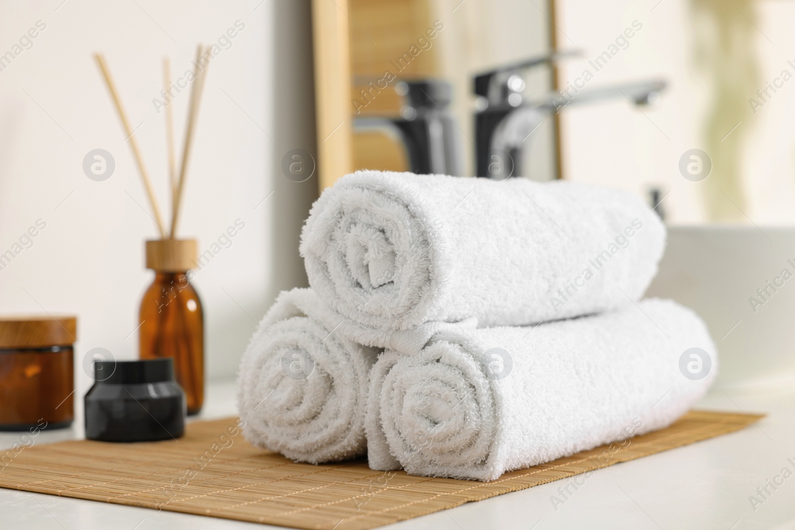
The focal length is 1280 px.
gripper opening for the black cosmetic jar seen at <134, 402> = 0.072 metres
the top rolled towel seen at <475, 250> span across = 0.090 metres
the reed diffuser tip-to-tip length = 0.292 metres
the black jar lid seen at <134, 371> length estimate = 0.058 metres
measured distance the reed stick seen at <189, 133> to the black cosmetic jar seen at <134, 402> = 0.270 metres
